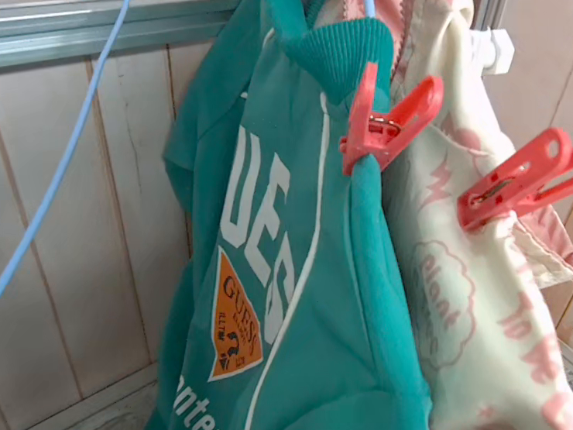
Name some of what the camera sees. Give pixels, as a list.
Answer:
- teal jacket (304,357)
- empty blue wire hanger (32,237)

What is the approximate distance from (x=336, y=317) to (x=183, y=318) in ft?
1.047

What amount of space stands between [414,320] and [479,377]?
3.4cm

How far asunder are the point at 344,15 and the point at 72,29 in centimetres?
22.0

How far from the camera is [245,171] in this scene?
36.0 centimetres

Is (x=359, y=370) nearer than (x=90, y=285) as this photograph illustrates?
Yes

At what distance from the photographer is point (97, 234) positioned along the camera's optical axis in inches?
20.85

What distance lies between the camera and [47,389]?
1.907ft

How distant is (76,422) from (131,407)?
0.184 ft

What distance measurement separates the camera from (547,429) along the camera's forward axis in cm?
13.6

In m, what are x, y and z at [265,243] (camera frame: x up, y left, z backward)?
(-0.018, 0.011, -0.340)

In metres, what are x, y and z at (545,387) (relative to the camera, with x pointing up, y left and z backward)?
(-0.047, -0.075, -0.138)

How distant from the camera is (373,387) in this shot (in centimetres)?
16.7

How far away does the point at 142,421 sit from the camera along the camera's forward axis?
0.568m

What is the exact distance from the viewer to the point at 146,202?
0.542 meters

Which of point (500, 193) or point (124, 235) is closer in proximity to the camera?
point (500, 193)

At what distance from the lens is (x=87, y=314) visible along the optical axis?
567 mm

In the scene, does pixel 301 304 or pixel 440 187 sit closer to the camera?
pixel 440 187
